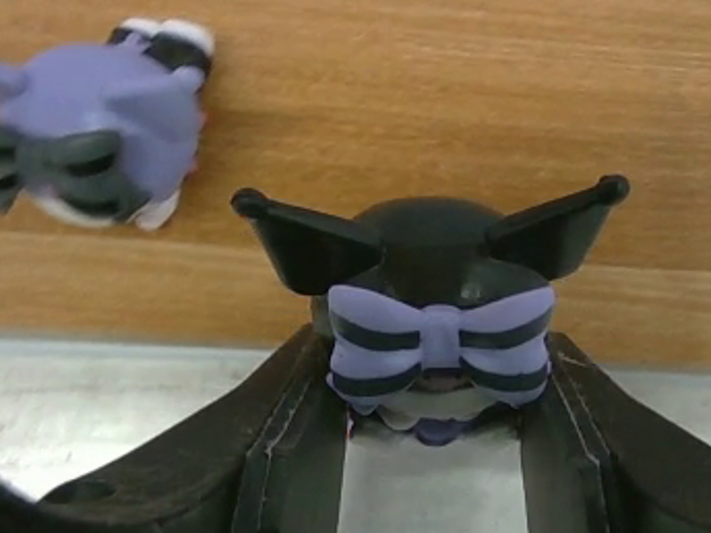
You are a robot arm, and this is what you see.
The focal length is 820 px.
Tell me the distance from the viewpoint to the spot at pixel (x=311, y=52). (Unit: cm)
Answer:
18 cm
What's the z-distance of the spot at pixel (x=395, y=65) from the camera? (Unit: cm)
Answer:
18 cm
Estimate how far from the lens the spot at pixel (x=428, y=100) is. (Unit: cm)
Answer:
18 cm
Depth estimate for the spot at pixel (x=511, y=166), please. (Unit: cm)
Answer:
17 cm
In this image, which is closer: the spot at pixel (x=164, y=42) or the spot at pixel (x=428, y=312)?
Answer:
the spot at pixel (x=428, y=312)
At what distance from the camera does the spot at pixel (x=329, y=232) appear? (Unit: cm)
Answer:
11 cm
